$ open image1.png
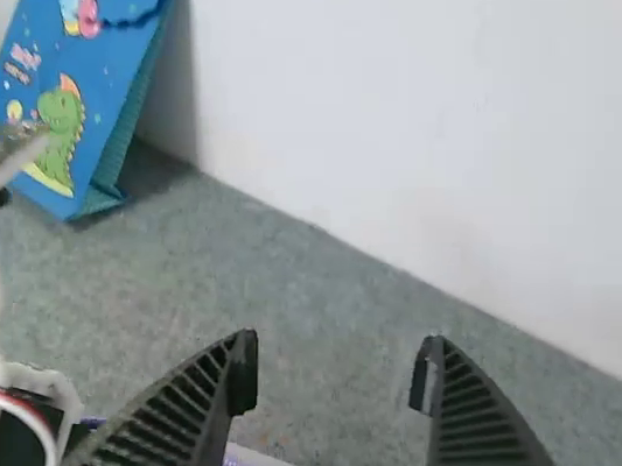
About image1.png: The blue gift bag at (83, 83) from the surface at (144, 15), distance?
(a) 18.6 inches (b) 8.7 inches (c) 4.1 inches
c
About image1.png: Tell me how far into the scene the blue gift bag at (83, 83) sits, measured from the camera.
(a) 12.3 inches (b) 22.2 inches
b
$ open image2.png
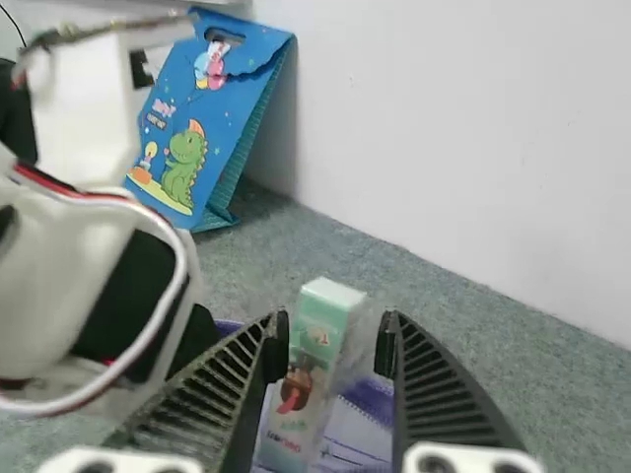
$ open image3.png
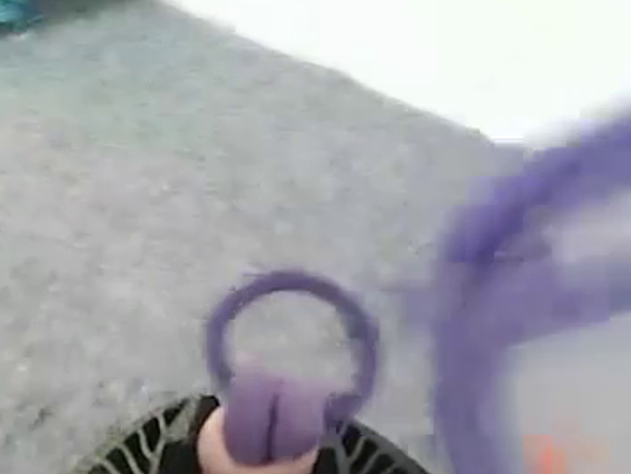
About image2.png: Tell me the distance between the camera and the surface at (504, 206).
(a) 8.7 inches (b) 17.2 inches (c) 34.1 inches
b
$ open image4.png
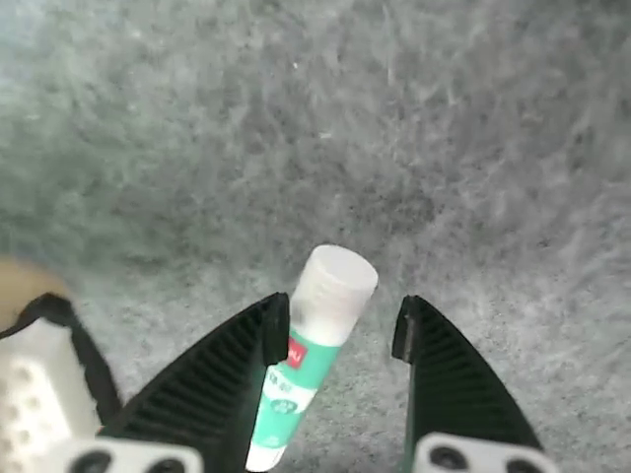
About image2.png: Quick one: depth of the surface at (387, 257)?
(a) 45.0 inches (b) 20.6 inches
b
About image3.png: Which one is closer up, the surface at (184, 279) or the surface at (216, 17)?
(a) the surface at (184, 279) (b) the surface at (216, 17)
a
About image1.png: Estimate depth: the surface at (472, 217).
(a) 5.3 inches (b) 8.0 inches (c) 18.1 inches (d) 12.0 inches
c
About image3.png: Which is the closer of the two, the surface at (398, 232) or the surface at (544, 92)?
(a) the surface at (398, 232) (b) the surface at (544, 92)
a
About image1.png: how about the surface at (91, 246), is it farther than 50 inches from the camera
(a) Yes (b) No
b
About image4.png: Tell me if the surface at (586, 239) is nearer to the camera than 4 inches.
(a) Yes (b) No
b
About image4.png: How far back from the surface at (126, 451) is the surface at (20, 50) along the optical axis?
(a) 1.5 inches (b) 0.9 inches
a
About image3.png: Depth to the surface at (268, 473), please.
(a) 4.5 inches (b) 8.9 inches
a
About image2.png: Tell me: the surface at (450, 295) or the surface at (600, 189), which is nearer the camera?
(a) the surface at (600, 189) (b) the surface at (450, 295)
a
